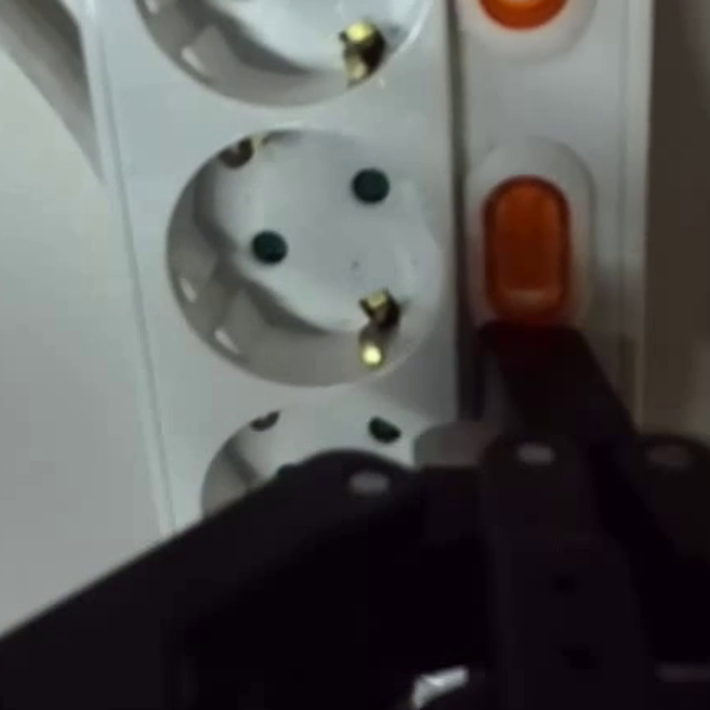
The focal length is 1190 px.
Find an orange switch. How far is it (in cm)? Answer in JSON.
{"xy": [528, 248], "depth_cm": 16.5}
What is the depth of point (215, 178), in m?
0.171
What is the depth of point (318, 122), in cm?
15.9
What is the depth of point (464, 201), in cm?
16.6
